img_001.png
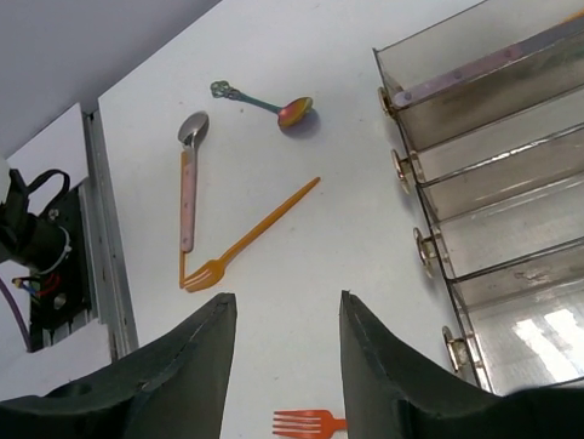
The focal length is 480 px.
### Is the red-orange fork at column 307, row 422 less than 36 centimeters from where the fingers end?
yes

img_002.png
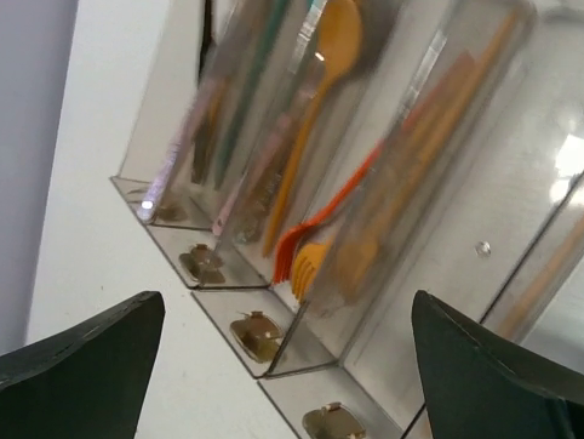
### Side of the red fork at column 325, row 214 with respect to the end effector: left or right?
right

